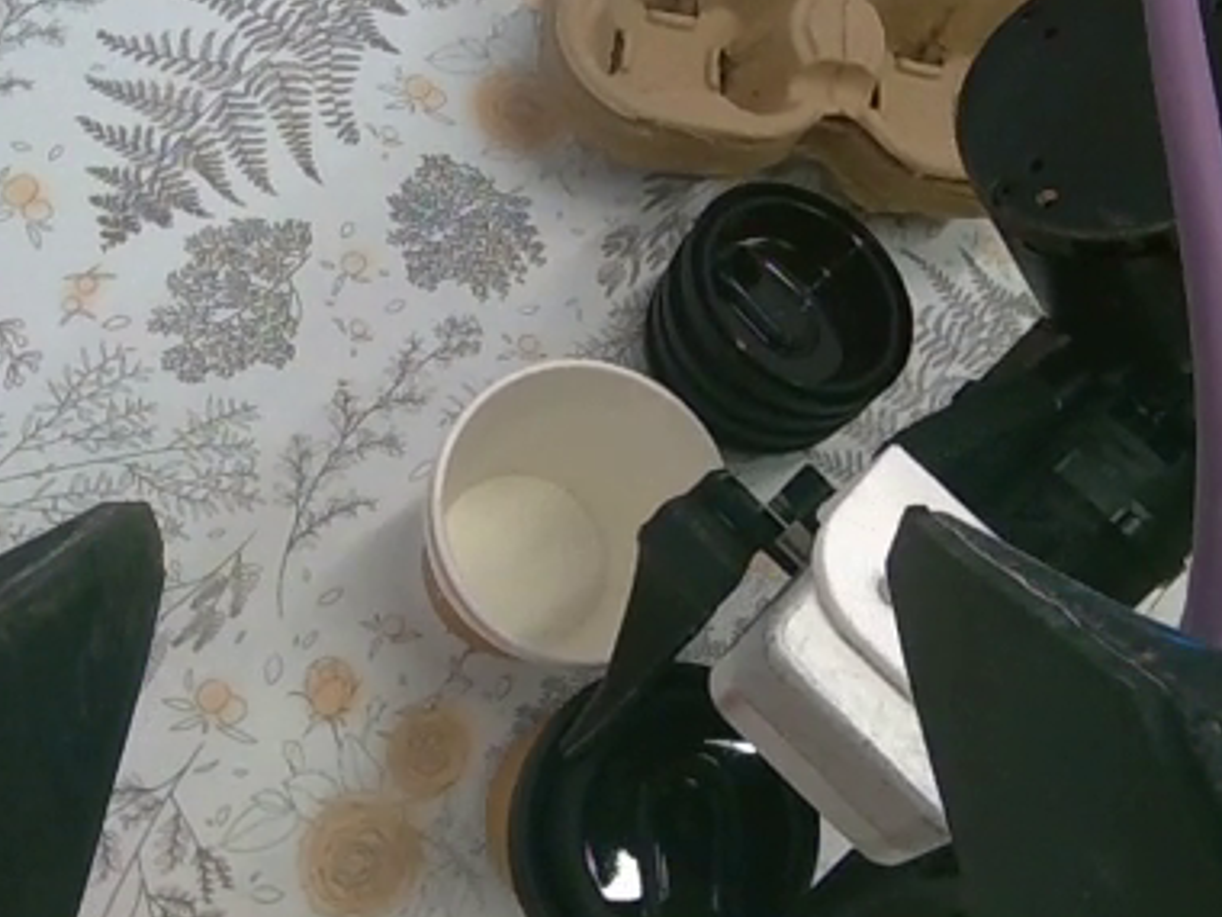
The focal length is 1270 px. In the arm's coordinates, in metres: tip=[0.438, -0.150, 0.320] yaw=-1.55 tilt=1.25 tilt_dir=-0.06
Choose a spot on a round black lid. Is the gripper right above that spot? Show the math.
Round black lid: pixel (705, 841)
Going straight down, the gripper lands at: (326, 750)
Error right in the image ≈ 0.094 m
Error up in the image ≈ -0.029 m
Image right, in the arm's axes = (cos(yaw), sin(yaw)) = (cos(-1.55), sin(-1.55)) = (0.021, -1.000)
Image up, in the arm's axes = (-sin(yaw), cos(yaw)) = (1.000, 0.021)
Move = error right * image right + error up * image up = 0.094 * (0.021, -1.000) + (-0.029) * (1.000, 0.021) = (-0.027, -0.095) m
New position = tip + move = (0.438, -0.150) + (-0.027, -0.095) = (0.411, -0.245) m
Distance to move = sqrt((-0.027)^2 + (-0.095)^2) = 0.099 m
Lined up (within 0.02 m)? 0.099 >= 0.02, so no
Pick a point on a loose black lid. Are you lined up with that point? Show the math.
Loose black lid: pixel (799, 310)
Going straight down, the gripper lands at: (326, 750)
Error right in the image ≈ 0.156 m
Error up in the image ≈ 0.155 m
Image right, in the arm's axes = (cos(yaw), sin(yaw)) = (cos(-1.55), sin(-1.55)) = (0.021, -1.000)
Image up, in the arm's axes = (-sin(yaw), cos(yaw)) = (1.000, 0.021)
Move = error right * image right + error up * image up = 0.156 * (0.021, -1.000) + 0.155 * (1.000, 0.021) = (0.158, -0.153) m
New position = tip + move = (0.438, -0.150) + (0.158, -0.153) = (0.596, -0.303) m
Distance to move = sqrt(0.158^2 + (-0.153)^2) = 0.220 m
Lined up (within 0.02 m)? 0.220 >= 0.02, so no
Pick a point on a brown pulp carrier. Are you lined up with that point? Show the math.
Brown pulp carrier: pixel (773, 37)
Going straight down, the gripper lands at: (326, 750)
Error right in the image ≈ 0.144 m
Error up in the image ≈ 0.257 m
Image right, in the arm's axes = (cos(yaw), sin(yaw)) = (cos(-1.55), sin(-1.55)) = (0.021, -1.000)
Image up, in the arm's axes = (-sin(yaw), cos(yaw)) = (1.000, 0.021)
Move = error right * image right + error up * image up = 0.144 * (0.021, -1.000) + 0.257 * (1.000, 0.021) = (0.260, -0.139) m
New position = tip + move = (0.438, -0.150) + (0.260, -0.139) = (0.698, -0.289) m
Distance to move = sqrt(0.260^2 + (-0.139)^2) = 0.295 m
Lined up (within 0.02 m)? 0.295 >= 0.02, so no
